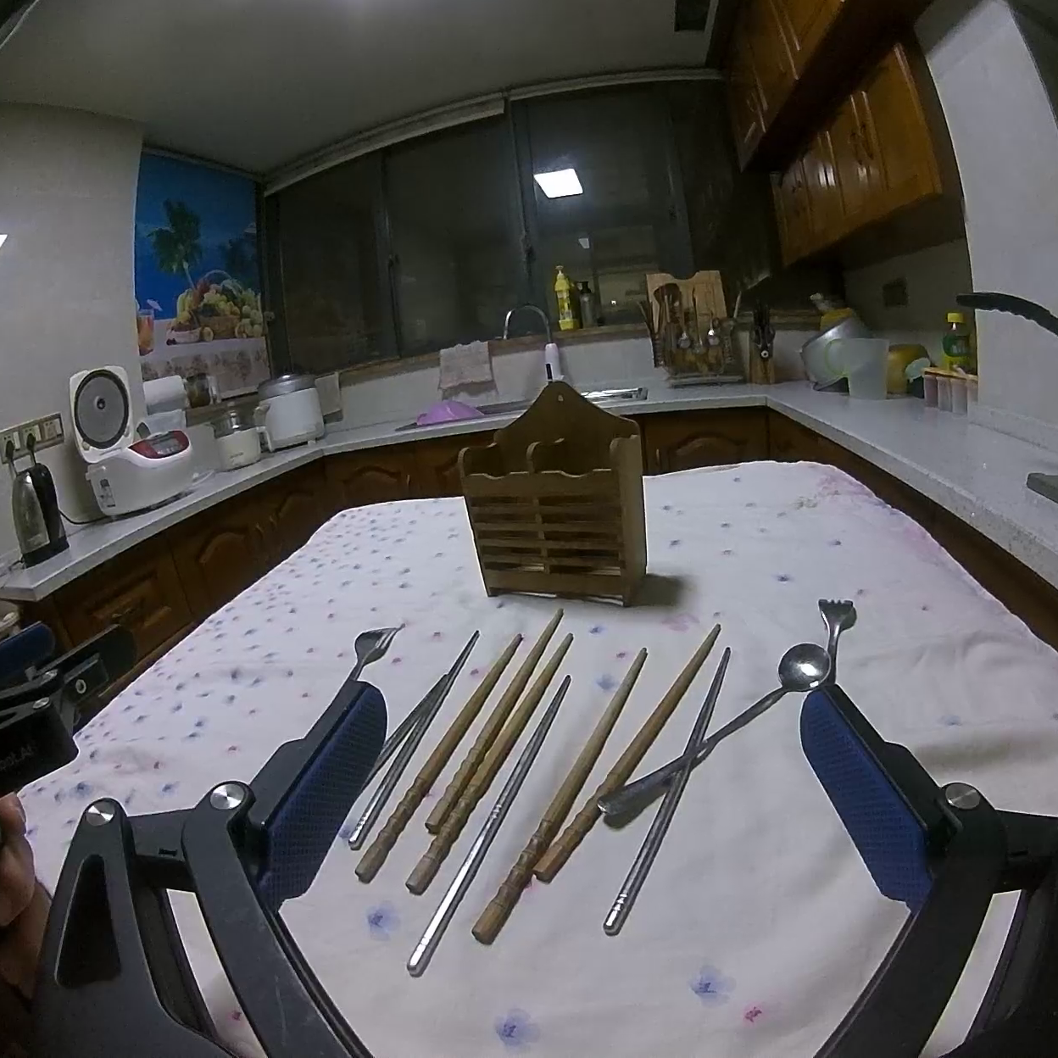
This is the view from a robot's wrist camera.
- the wooden holder at [554, 516] distance from viewpoint (inches): 17.1
